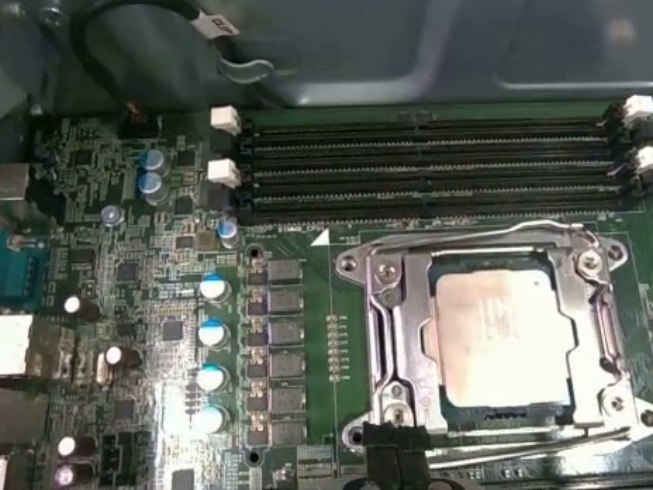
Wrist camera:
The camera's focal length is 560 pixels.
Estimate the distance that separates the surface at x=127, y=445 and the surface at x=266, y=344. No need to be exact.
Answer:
They're about 0.05 meters apart.
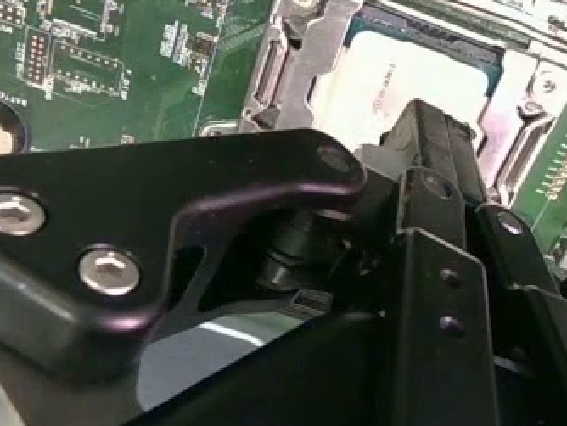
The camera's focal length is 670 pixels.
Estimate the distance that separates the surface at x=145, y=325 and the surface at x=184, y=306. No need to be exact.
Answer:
They're about 0.03 meters apart.
